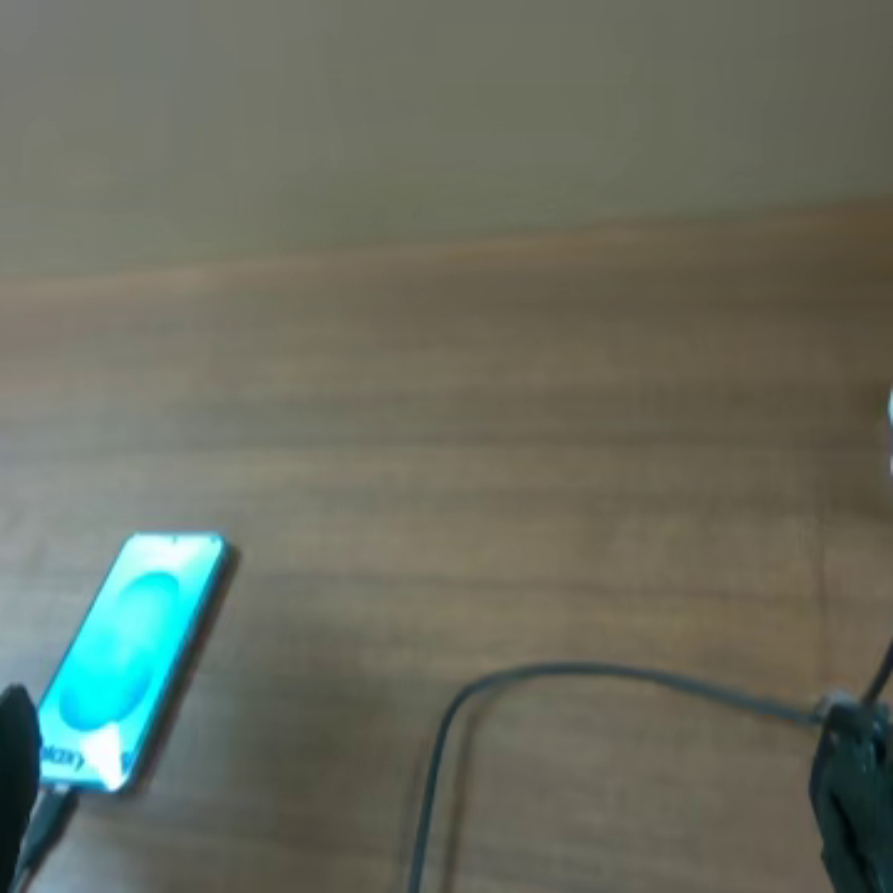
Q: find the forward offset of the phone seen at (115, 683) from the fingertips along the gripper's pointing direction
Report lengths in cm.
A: 24.6 cm
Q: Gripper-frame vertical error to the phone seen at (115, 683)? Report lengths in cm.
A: 20.7 cm down
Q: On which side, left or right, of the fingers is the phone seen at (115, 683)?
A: left
